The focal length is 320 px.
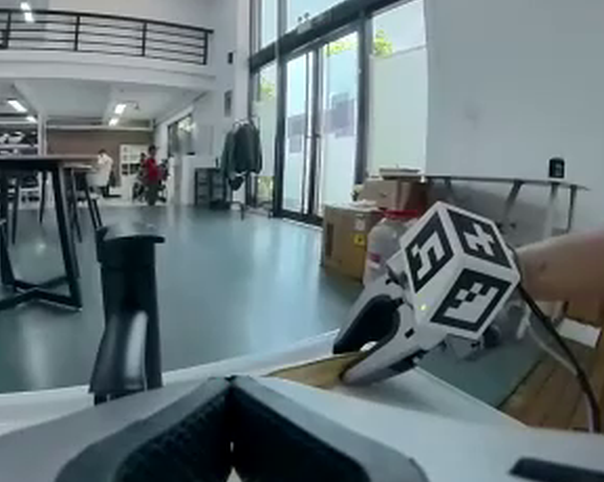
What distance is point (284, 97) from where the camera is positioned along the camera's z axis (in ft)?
13.958

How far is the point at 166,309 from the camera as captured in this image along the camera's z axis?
1494 mm

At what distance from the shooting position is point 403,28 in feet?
9.083

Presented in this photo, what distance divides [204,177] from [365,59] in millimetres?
3490

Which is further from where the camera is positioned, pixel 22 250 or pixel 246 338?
pixel 22 250

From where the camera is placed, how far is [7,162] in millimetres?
929

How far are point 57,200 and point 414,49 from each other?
10.462 feet

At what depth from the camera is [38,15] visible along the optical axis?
3550mm

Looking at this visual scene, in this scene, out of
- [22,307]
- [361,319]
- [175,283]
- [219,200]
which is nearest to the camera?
[361,319]

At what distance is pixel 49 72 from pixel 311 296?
17.658 ft

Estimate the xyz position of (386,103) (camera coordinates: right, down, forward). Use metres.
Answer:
(0.907, -1.372, 3.109)

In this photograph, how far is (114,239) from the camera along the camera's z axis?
17.4cm

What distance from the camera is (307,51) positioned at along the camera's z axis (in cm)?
376.1

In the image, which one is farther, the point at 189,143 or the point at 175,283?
the point at 189,143

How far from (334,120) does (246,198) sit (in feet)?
7.197

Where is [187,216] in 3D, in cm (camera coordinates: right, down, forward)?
(-159.8, -33.3, 423.9)

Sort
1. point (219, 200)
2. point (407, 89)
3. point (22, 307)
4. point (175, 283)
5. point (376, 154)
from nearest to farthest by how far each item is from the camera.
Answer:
point (22, 307)
point (175, 283)
point (407, 89)
point (376, 154)
point (219, 200)

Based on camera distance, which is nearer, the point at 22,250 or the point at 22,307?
the point at 22,307

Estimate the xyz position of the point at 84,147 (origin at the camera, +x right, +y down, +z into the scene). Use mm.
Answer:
(-4354, -1909, 5248)

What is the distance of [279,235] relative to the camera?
3485 millimetres

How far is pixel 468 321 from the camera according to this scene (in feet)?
0.814

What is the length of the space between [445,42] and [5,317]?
10.814 feet

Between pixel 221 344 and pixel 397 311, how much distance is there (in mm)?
1120
